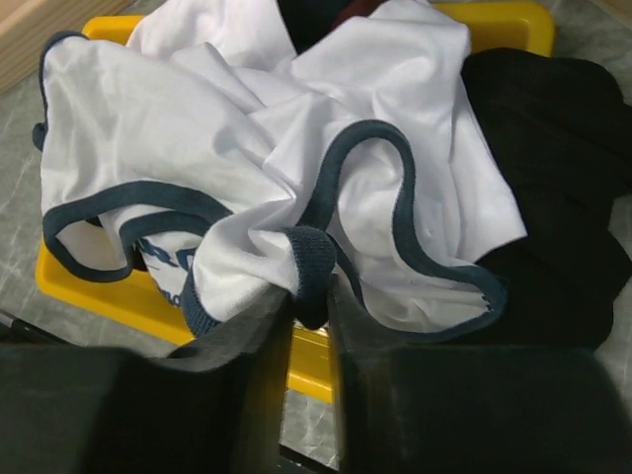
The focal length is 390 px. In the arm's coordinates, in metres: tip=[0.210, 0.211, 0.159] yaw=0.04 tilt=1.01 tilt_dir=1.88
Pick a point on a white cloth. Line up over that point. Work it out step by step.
White cloth: pixel (202, 114)
Where the gripper would land: (368, 278)
Error right in the image ~ -0.073 m
Error up in the image ~ 0.086 m
Image right, in the arm's axes = (cos(yaw), sin(yaw)) = (cos(0.04), sin(0.04)) = (0.999, 0.040)
Image up, in the arm's axes = (-sin(yaw), cos(yaw)) = (-0.040, 0.999)
Move = error right * image right + error up * image up = -0.073 * (0.999, 0.040) + 0.086 * (-0.040, 0.999) = (-0.076, 0.083) m
Target = tip + move = (0.210, 0.211) + (-0.076, 0.083) = (0.134, 0.294) m
Length of the move = sqrt((-0.076)**2 + 0.083**2) = 0.113 m
Lined up before moving (within 0.02 m)? 0.113 >= 0.02, so no
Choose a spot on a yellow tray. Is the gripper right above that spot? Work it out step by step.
Yellow tray: pixel (132, 301)
Where the gripper would land: (368, 278)
Error right in the image ~ -0.205 m
Error up in the image ~ -0.023 m
Image right, in the arm's axes = (cos(yaw), sin(yaw)) = (cos(0.04), sin(0.04)) = (0.999, 0.040)
Image up, in the arm's axes = (-sin(yaw), cos(yaw)) = (-0.040, 0.999)
Move = error right * image right + error up * image up = -0.205 * (0.999, 0.040) + (-0.023) * (-0.040, 0.999) = (-0.204, -0.031) m
Target = tip + move = (0.210, 0.211) + (-0.204, -0.031) = (0.006, 0.180) m
Length of the move = sqrt((-0.204)**2 + (-0.031)**2) = 0.206 m
Lined up (within 0.02 m)? 0.206 >= 0.02, so no
